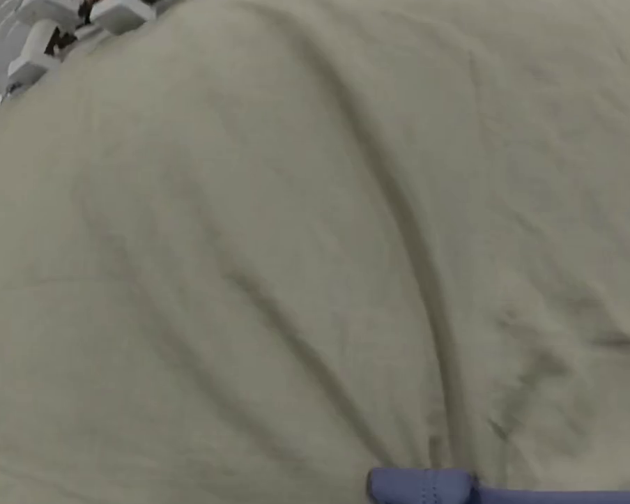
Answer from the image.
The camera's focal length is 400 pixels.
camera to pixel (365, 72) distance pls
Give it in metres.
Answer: The camera is 0.21 m from pixel (365, 72).
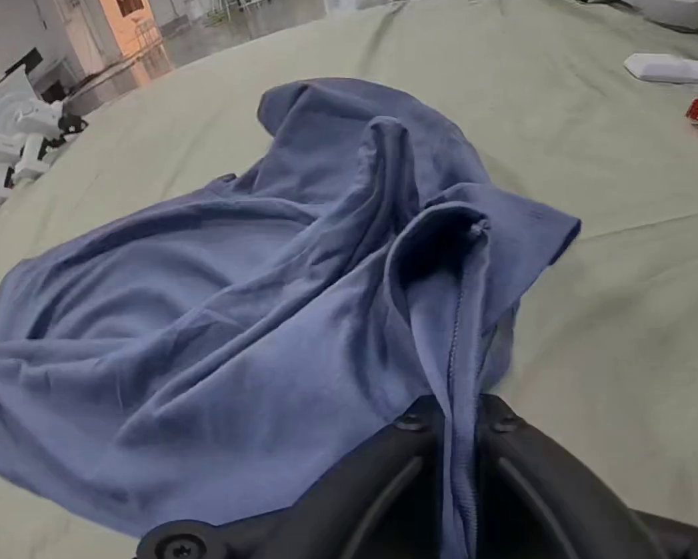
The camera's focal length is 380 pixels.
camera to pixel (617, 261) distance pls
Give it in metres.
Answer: The camera is 0.18 m from pixel (617, 261).
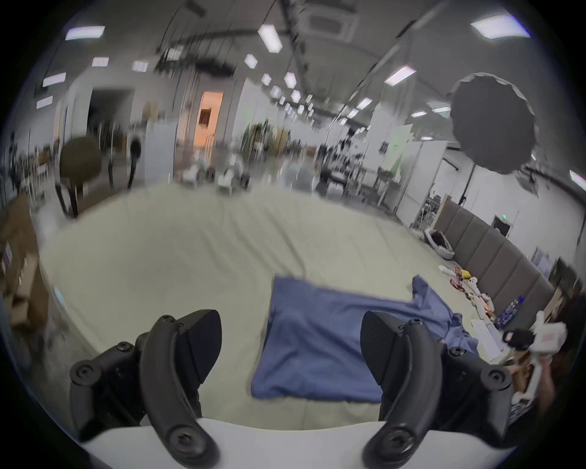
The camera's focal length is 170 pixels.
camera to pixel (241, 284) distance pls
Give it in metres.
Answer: The camera is 0.38 m from pixel (241, 284).
